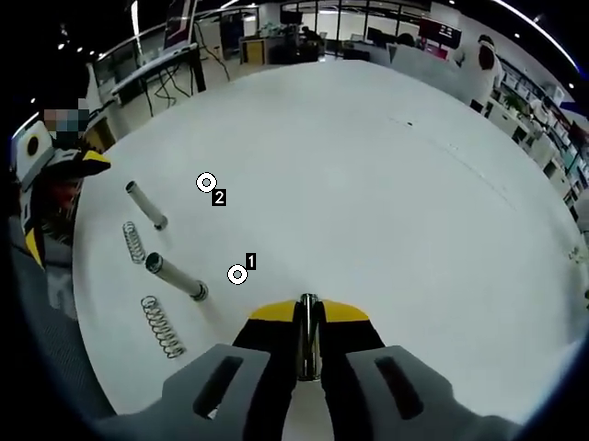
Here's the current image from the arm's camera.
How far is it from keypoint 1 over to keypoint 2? It comes to 12 centimetres.
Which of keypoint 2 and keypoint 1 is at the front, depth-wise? Keypoint 1 is the nearer one.
